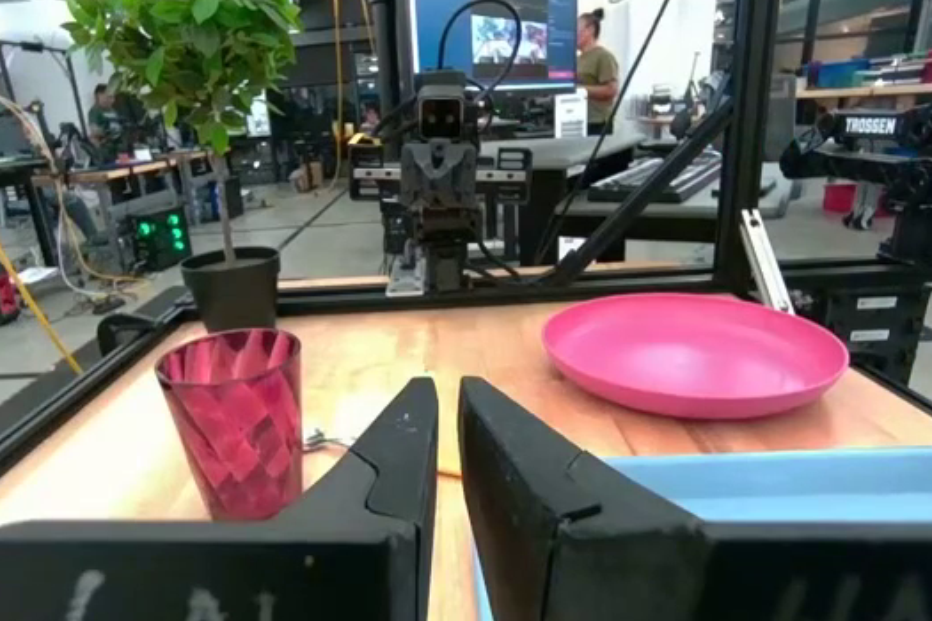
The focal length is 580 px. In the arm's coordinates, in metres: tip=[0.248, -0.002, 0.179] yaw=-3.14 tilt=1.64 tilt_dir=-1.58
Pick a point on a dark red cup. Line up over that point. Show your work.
Dark red cup: at (240, 455)
Where the gripper would land: below the image
Offset right in the image ≈ -0.114 m
Offset up in the image ≈ 0.202 m
Image right, in the arm's axes = (cos(yaw), sin(yaw)) = (cos(-3.14), sin(-3.14)) = (-1.000, -0.002)
Image up, in the arm's axes = (-sin(yaw), cos(yaw)) = (0.002, -1.000)
Move = offset right × image right + offset up × image up = -0.114 × (-1.000, -0.002) + 0.202 × (0.002, -1.000) = (0.114, -0.202) m
Goal = tip + move = (0.248, -0.002) + (0.114, -0.202) = (0.362, -0.204) m
Length of the move = √(0.114² + (-0.202)²) = 0.232 m
Lined up before moving (within 0.02 m)? 0.232 ≥ 0.02, so no
